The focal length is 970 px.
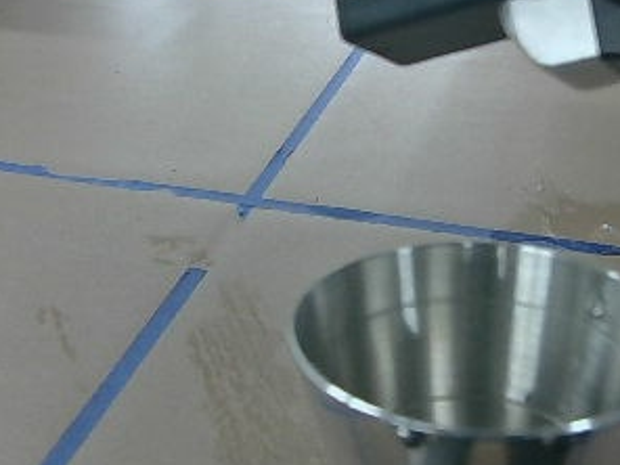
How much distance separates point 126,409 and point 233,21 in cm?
47.2

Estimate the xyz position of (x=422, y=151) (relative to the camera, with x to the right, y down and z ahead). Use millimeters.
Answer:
(71, -51, 617)

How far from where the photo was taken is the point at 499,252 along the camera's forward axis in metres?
0.235

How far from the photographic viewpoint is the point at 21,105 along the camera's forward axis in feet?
2.265

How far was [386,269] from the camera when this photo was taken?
9.26 inches

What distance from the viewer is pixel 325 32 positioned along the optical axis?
0.803m

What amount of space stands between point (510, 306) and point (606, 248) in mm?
302

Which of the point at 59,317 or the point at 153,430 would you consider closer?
the point at 153,430

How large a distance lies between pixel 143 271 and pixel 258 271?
0.059 metres

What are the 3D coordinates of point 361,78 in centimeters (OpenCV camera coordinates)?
(3.8, -11.5, 72.0)

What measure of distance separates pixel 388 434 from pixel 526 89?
0.560 m

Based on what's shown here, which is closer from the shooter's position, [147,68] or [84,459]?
[84,459]

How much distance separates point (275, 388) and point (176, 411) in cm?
4.2

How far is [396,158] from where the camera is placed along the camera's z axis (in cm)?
60.9

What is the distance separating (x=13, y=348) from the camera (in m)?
0.465

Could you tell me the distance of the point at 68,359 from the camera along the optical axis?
45.8 centimetres

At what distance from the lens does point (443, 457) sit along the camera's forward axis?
0.169m

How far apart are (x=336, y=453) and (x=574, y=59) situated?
9.4 cm

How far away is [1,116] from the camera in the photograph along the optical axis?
2.224 feet

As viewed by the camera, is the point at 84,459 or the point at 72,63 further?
the point at 72,63

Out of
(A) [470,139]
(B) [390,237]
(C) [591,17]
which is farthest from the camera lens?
(A) [470,139]

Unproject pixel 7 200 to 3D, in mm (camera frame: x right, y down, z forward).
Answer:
(-174, -20, 581)

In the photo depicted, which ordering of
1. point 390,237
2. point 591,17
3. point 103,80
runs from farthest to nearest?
point 103,80
point 390,237
point 591,17
